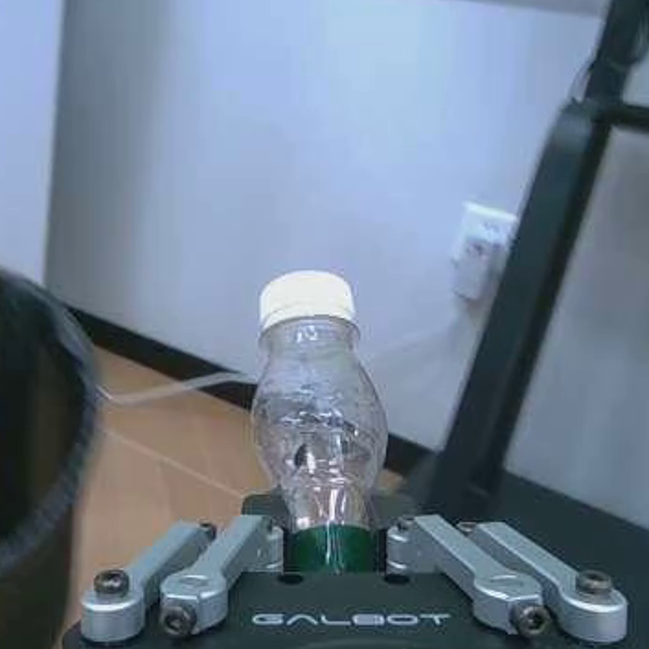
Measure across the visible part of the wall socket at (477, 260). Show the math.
True span ~ 12.9 cm
Opposite edges: (467, 299), (492, 209)
Apparent span = sqrt((492 - 467)**2 + (299 - 209)**2) = 93 px
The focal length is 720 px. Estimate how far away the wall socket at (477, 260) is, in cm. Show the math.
Depth = focal length * true span / apparent span = 720 * 12.9 / 93 = 99.9 cm
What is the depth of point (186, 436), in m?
1.145
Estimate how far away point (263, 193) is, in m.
1.158
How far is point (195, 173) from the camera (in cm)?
121.0
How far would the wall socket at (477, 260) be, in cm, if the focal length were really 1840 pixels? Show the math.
Depth = focal length * true span / apparent span = 1840 * 12.9 / 93 = 255.2 cm
